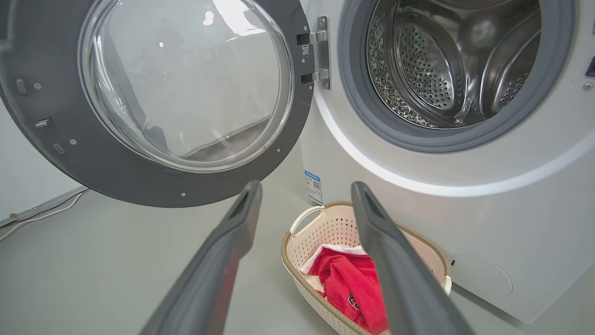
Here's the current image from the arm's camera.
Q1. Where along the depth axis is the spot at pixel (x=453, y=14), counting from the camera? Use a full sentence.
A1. Seen from the camera, the spot at pixel (x=453, y=14) lies at a depth of 0.595 metres.

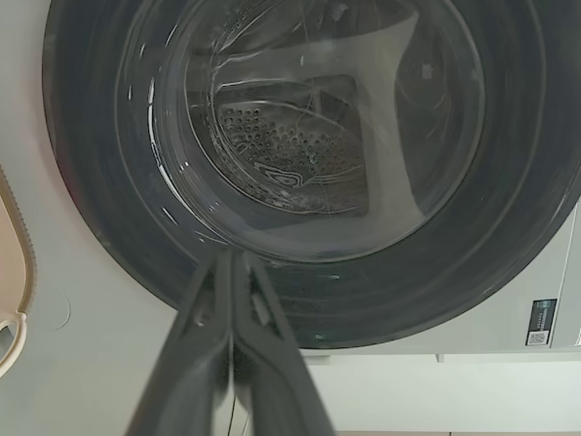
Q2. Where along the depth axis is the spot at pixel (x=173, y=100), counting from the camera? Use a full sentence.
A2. Seen from the camera, the spot at pixel (x=173, y=100) lies at a depth of 0.463 metres.

